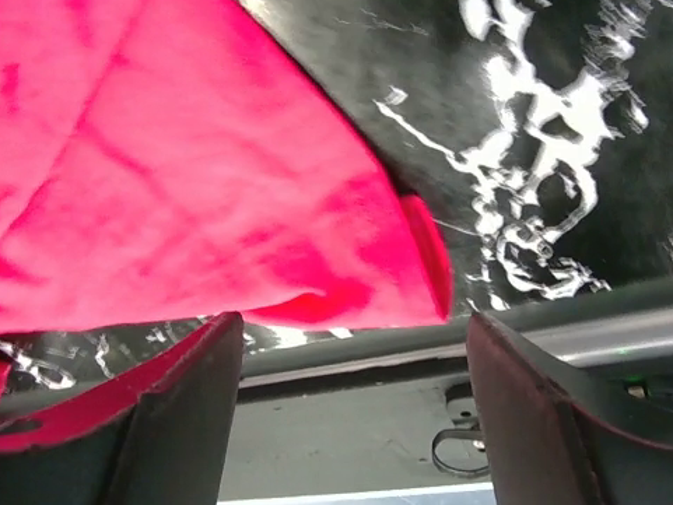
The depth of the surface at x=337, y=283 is 0.24 m.
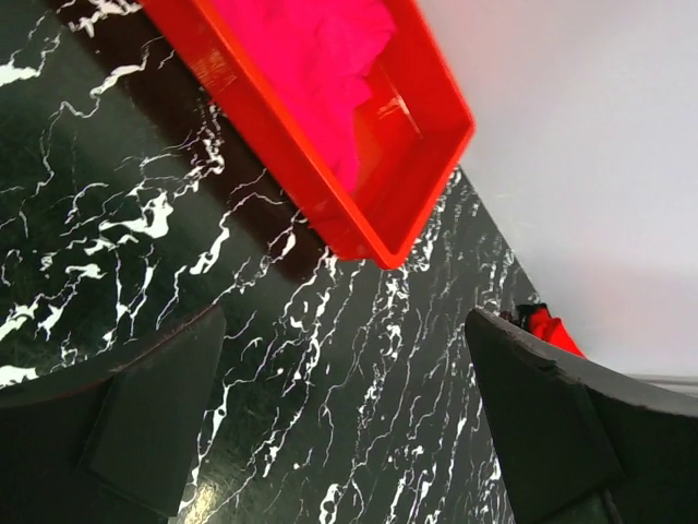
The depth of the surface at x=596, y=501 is 0.07 m.
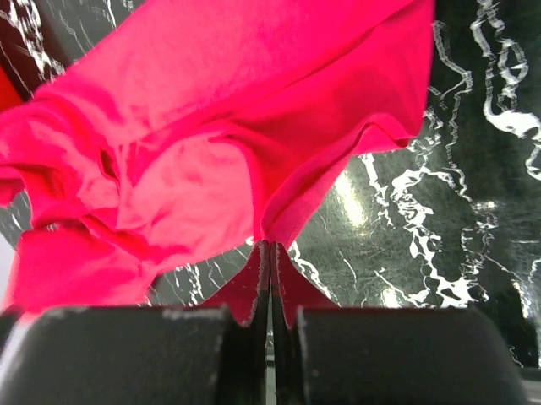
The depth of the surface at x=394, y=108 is 0.24 m.
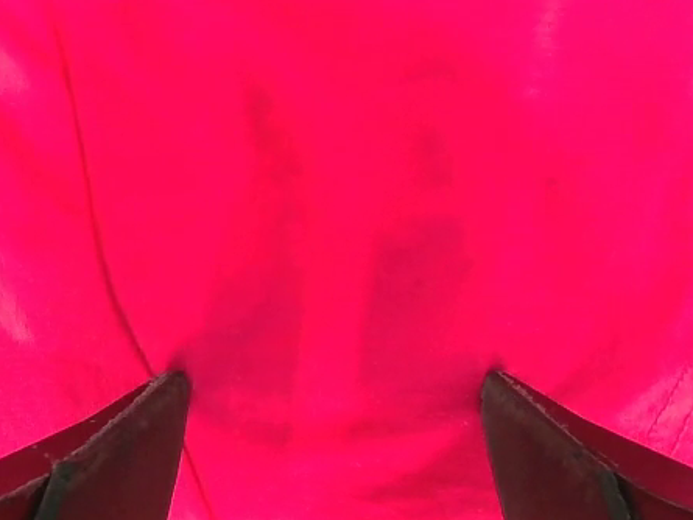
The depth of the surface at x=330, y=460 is 0.15 m.
